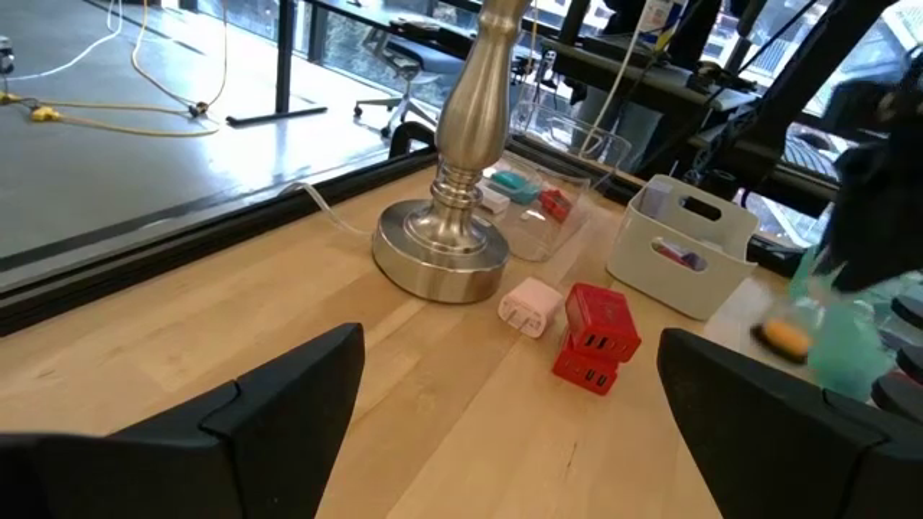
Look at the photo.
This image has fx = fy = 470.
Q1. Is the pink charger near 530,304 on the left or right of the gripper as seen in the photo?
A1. Right.

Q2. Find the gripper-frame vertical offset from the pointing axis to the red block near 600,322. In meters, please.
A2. Down: 0.103 m.

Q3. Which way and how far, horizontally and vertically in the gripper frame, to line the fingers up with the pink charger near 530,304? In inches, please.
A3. Right: 1.7 in, down: 4.4 in.

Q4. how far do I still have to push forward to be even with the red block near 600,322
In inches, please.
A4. 8.5 in.

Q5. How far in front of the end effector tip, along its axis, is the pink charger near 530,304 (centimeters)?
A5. 26.3 cm.

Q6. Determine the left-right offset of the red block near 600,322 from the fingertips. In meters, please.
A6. Right: 0.089 m.

